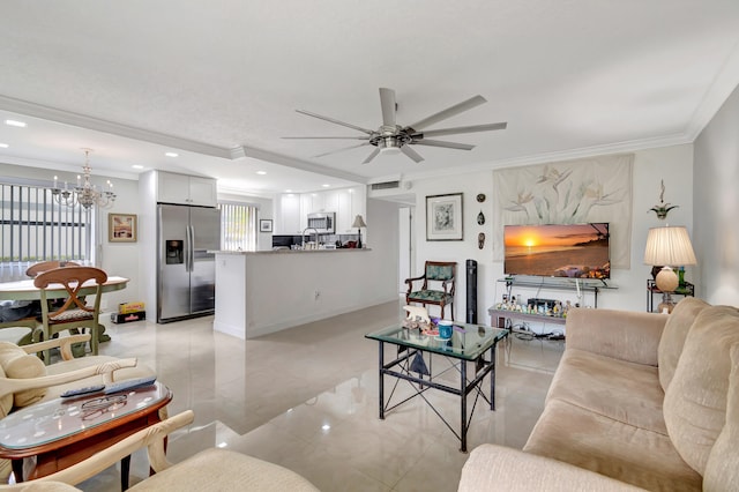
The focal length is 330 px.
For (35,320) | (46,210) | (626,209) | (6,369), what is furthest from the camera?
(46,210)

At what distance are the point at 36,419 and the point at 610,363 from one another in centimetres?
289

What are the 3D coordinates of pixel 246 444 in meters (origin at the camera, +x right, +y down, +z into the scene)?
(-0.74, 1.20, 1.98)

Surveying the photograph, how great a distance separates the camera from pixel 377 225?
6492 mm

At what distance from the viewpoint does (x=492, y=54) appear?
7.00 feet

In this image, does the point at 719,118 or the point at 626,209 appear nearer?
the point at 719,118

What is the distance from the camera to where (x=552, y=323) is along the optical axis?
404cm

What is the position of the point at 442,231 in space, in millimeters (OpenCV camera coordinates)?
(1178, -232, 5273)

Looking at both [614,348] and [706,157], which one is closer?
[614,348]

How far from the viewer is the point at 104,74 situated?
240cm

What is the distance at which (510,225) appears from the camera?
14.9ft

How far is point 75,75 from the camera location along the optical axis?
2416 millimetres

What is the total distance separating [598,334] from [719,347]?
119 centimetres

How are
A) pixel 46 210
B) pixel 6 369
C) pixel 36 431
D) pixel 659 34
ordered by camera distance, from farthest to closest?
pixel 46 210 > pixel 659 34 > pixel 6 369 > pixel 36 431

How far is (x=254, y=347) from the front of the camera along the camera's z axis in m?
3.81

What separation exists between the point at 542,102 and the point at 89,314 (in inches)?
183

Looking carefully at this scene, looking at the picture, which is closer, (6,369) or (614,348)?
(6,369)

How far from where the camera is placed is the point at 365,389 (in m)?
2.69

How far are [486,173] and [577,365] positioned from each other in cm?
343

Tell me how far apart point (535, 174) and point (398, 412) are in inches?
143

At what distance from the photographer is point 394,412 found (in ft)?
7.66

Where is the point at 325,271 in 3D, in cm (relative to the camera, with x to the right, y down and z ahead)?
(-72, 42, 529)

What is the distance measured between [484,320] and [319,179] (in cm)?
355
